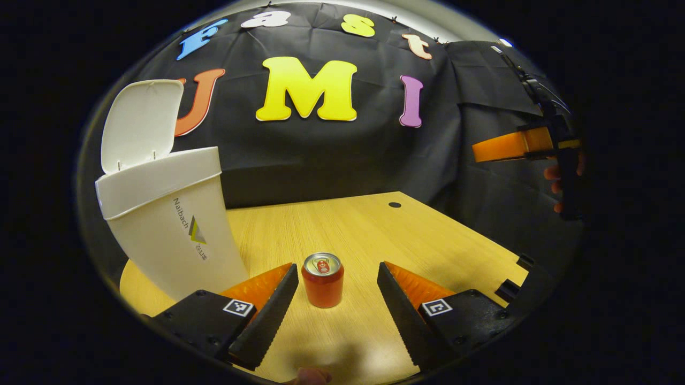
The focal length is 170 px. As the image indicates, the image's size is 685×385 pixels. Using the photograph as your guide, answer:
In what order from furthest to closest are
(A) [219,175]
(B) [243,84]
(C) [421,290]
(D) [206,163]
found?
(B) [243,84] → (A) [219,175] → (D) [206,163] → (C) [421,290]

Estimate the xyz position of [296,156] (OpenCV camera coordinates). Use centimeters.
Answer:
(-15.3, -15.4, 54.2)

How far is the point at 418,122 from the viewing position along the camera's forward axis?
642mm

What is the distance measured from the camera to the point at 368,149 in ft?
2.050

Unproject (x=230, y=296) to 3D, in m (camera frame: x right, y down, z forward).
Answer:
(-0.071, 0.072, 0.074)

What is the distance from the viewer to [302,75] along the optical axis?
1.404ft

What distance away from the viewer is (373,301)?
0.248 meters

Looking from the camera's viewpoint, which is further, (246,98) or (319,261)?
(246,98)

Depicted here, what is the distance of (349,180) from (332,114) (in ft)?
0.949

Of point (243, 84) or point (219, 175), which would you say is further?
point (243, 84)

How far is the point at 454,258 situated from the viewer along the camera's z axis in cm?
35.7

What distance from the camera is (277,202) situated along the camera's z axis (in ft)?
1.939

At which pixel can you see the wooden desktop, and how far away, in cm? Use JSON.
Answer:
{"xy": [374, 230], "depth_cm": 48.1}

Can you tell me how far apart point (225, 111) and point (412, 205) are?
0.781 metres

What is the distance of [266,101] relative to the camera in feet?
1.399

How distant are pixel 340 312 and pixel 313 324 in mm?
51

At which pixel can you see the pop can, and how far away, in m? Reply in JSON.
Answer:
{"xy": [322, 280], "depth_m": 0.195}

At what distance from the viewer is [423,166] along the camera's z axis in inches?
29.55

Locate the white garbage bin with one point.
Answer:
(171, 235)

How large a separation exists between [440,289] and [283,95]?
0.624 metres
